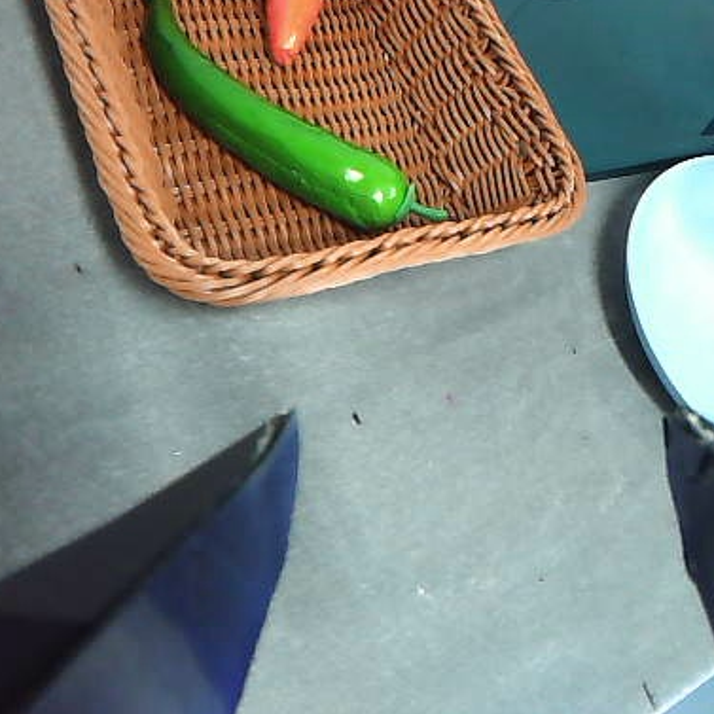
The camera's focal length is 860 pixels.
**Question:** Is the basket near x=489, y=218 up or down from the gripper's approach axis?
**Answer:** down

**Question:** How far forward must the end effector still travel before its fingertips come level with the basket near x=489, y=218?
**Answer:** approximately 8.3 inches

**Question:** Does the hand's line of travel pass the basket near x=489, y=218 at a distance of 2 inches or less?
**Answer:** yes

